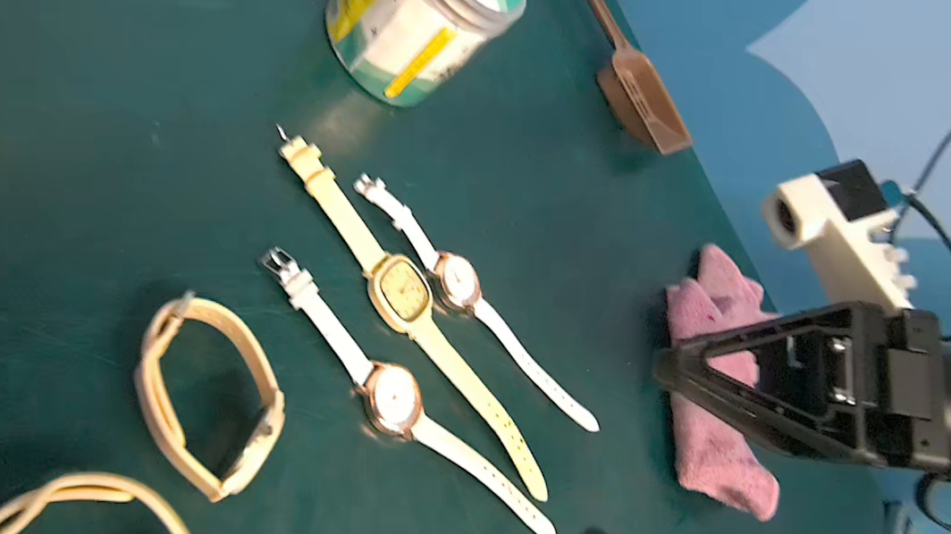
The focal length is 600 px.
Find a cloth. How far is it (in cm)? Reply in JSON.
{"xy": [697, 303], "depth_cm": 45.5}
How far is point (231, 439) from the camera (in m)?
0.232
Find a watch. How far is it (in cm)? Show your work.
Position in the image: (452, 273)
Endpoints: (369, 176), (544, 393)
Span in pixels = sqrt((544 - 369)**2 + (393 - 176)**2) = 279 px
Physical span ~ 15.6 cm
Distance from the camera = focal length * physical span / span in pixels = 600 * 15.6 / 279 = 33.5 cm
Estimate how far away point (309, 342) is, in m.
0.269
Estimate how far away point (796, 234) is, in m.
0.325
